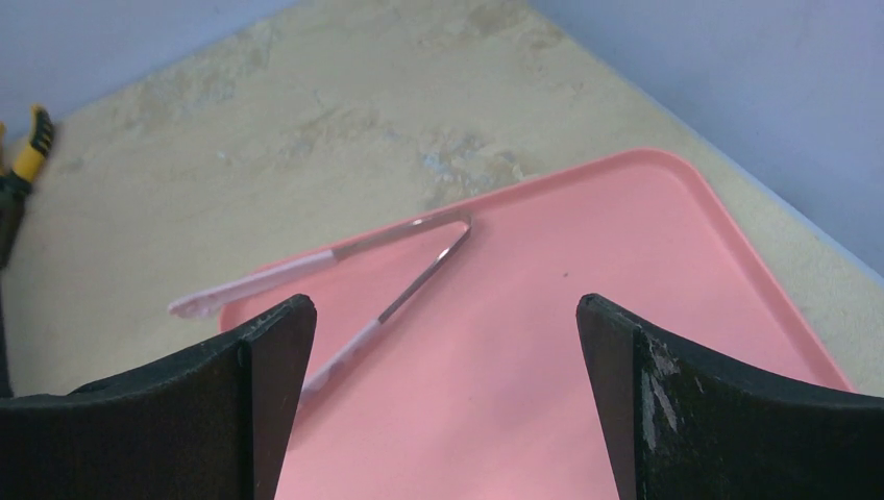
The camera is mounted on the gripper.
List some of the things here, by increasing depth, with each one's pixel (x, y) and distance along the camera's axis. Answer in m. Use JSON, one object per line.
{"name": "pink tray", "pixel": [479, 386], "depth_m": 0.243}
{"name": "metal tongs", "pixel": [204, 303], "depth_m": 0.288}
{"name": "yellow black tool", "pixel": [16, 184], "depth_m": 0.353}

